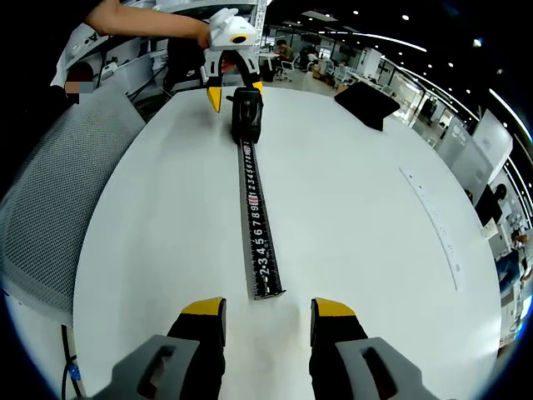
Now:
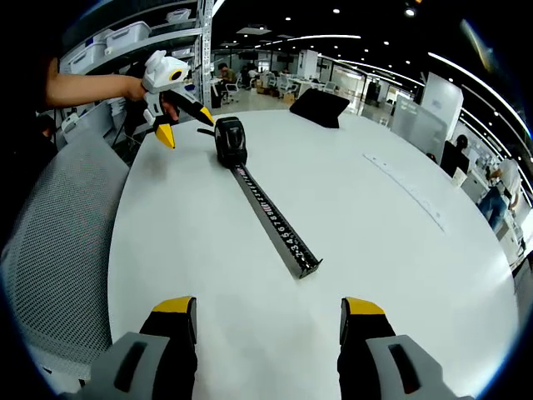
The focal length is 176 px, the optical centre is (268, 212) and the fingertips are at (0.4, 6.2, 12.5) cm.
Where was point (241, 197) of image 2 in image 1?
[235, 181]
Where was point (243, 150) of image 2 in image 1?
[257, 126]
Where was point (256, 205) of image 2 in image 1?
[243, 194]
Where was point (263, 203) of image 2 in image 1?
[252, 194]
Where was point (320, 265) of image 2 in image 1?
[283, 294]
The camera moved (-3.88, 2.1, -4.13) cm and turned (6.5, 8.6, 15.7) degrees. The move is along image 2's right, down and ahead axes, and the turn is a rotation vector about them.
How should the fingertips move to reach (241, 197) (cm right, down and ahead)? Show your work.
In image 1: (235, 181)
Lens distortion: small
Without the rotation = (235, 181) rotated by (-6.5, -8.6, -15.7) degrees = (203, 214)
Disparity in x = 203 - 241 = -38 px
Pixels from centre = 203 - 268 = -65 px
Depth = (focal length × move right - pixels from centre × move ahead) / disparity = (176 × (-3.88) - (-65) × (-4.13)) / (-38) = (-682.88 - 268.45) / (-38) = -951.33 / (-38) = 25.0 cm
Right of the camera = (x - centre x) × depth / focal length = (241 - 268) × 25.0 / 176 = -3.8 cm
Down from the camera = (y - centre y) × depth / focal length = (197 - 212) × 25.0 / 176 = -2.1 cm
From the fingertips = (right, down, depth) - fingertips = (-3.8, -2.1, 25.0) - (0.4, 6.2, 12.5) = (-4.2, -8.3, 12.5) cm
Between the fingers? no
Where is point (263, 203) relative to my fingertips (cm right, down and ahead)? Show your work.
In image 1: (252, 194)
Lens distortion: small
Without the rotation = (252, 194) rotated by (-6.5, -8.6, -15.7) degrees = (224, 222)
Disparity in x = 224 - 263 = -39 px
Pixels from centre = 224 - 268 = -44 px
Depth = (focal length × move right - pixels from centre × move ahead) / disparity = (176 × (-3.88) - (-44) × (-4.13)) / (-39) = (-682.88 - 181.72) / (-39) = -864.6 / (-39) = 22.2 cm
Right of the camera = (x - centre x) × depth / focal length = (263 - 268) × 22.2 / 176 = -0.6 cm
Down from the camera = (y - centre y) × depth / focal length = (203 - 212) × 22.2 / 176 = -1.1 cm
From the fingertips = (right, down, depth) - fingertips = (-0.6, -1.1, 22.2) - (0.4, 6.2, 12.5) = (-1.0, -7.3, 9.7) cm
Between the fingers? no
